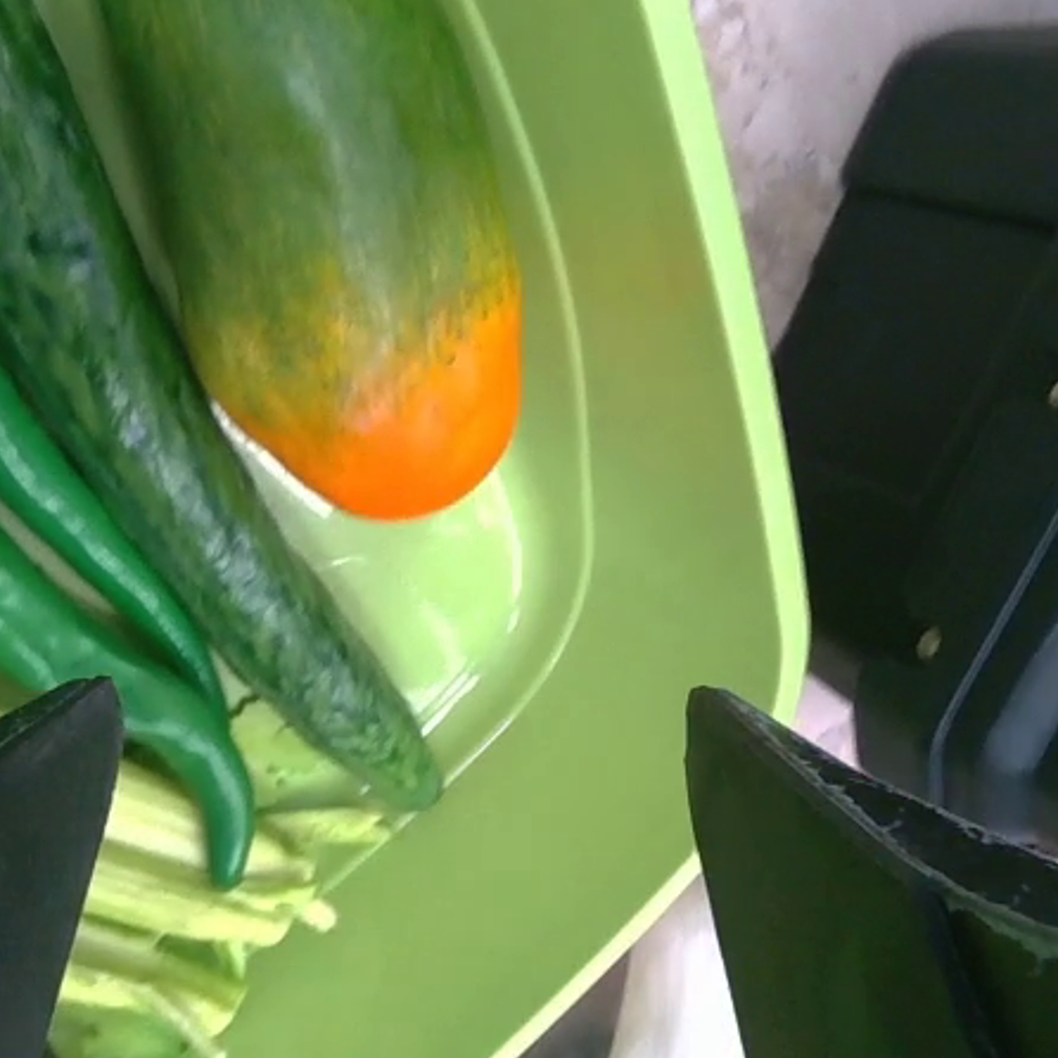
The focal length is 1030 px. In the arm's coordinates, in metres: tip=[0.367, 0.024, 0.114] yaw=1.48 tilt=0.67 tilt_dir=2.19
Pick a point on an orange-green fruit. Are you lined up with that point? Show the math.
Orange-green fruit: at (292, 72)
Spot straight below the gripper: (227, 529)
Error right in the picture ≈ 0.008 m
Error up in the picture ≈ 0.083 m
Picture right, in the arm's axes = (cos(yaw), sin(yaw)) = (cos(1.48), sin(1.48)) = (0.091, 0.996)
Picture up, in the arm's axes = (-sin(yaw), cos(yaw)) = (-0.996, 0.091)
Move = error right × picture right + error up × picture up = 0.008 × (0.091, 0.996) + 0.083 × (-0.996, 0.091) = (-0.082, 0.016) m
Goal = tip + move = (0.367, 0.024) + (-0.082, 0.016) = (0.285, 0.040) m
Distance to move = √((-0.082)² + 0.016²) = 0.084 m
Lined up (within 0.02 m)? 0.084 ≥ 0.02, so no
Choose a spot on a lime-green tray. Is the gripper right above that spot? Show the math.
Lime-green tray: at (594, 589)
Spot straight below the gripper: (227, 529)
Error right in the picture ≈ 0.104 m
Error up in the picture ≈ -0.045 m
Picture right, in the arm's axes = (cos(yaw), sin(yaw)) = (cos(1.48), sin(1.48)) = (0.091, 0.996)
Picture up, in the arm's axes = (-sin(yaw), cos(yaw)) = (-0.996, 0.091)
Move = error right × picture right + error up × picture up = 0.104 × (0.091, 0.996) + (-0.045) × (-0.996, 0.091) = (0.054, 0.099) m
Goal = tip + move = (0.367, 0.024) + (0.054, 0.099) = (0.421, 0.123) m
Distance to move = √(0.054² + 0.099²) = 0.113 m
Lined up (within 0.02 m)? 0.113 ≥ 0.02, so no
